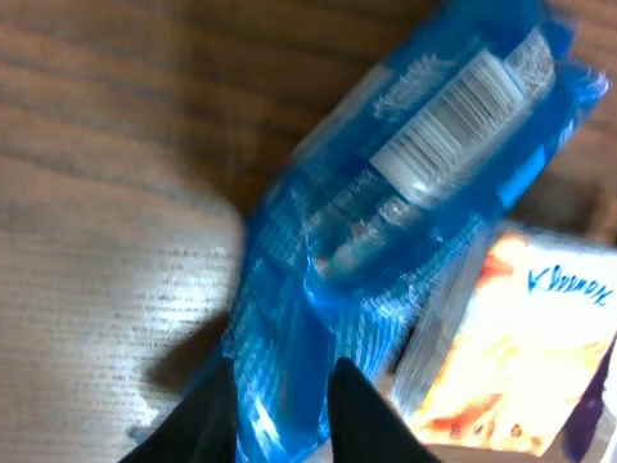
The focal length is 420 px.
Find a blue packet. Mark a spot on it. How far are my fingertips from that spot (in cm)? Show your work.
Where the fingertips would meet: pixel (275, 380), depth ~ 9.5 cm
Blue packet: pixel (418, 165), depth ~ 9.8 cm
Forward = object depth - fingertip depth = 9.8 - 9.5 = 0.3 cm
Right of the fingertips ~ 3.3 cm
Down from the fingertips ~ -4.9 cm
Distance = sqrt(forward**2 + right**2 + down**2) = sqrt(0.3**2 + 3.3**2 + (-4.9)**2) = 5.9 cm
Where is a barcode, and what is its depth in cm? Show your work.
Pixel: (465, 115)
Edges: (396, 187), (511, 75)
Size in pixels = sqrt((511 - 396)**2 + (187 - 75)**2) = 161 px
True size ~ 3.6 cm
Depth = focal length * true size / size in pixels = 420 * 3.6 / 161 = 9.4 cm
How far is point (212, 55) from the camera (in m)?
0.11
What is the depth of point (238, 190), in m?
0.13
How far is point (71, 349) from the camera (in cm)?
13.7
